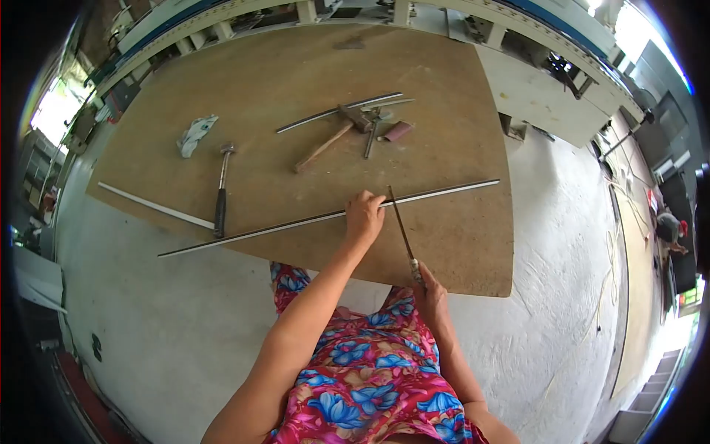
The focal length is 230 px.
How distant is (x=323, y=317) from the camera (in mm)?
357

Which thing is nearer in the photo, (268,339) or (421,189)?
(268,339)

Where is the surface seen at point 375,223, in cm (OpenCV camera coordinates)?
(2.6, 0.1, 45.3)

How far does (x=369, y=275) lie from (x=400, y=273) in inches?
2.69

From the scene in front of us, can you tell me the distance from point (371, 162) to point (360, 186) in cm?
7.5

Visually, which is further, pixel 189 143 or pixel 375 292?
pixel 375 292

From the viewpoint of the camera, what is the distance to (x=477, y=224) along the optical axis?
0.525 meters

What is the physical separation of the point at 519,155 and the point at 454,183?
1062 mm

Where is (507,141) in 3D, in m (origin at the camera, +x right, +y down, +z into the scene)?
(0.953, -0.532, 1.209)

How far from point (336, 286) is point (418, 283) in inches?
6.86

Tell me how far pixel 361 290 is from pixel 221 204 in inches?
27.14

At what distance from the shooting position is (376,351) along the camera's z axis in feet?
1.174

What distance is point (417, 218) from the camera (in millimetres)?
530

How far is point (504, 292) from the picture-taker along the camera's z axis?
0.467m

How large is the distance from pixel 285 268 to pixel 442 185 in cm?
45.9

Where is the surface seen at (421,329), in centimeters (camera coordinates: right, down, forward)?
(13.8, 24.6, 48.0)

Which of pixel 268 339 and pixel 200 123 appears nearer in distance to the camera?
pixel 268 339

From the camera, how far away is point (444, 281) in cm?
48.5

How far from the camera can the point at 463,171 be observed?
55.9 cm

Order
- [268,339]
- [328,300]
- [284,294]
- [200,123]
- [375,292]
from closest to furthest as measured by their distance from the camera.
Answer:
[268,339]
[328,300]
[284,294]
[200,123]
[375,292]

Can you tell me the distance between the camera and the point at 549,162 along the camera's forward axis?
1.170m

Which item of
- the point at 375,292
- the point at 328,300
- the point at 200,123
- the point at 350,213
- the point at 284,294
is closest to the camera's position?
the point at 328,300

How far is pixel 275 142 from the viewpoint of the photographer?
58.1 cm
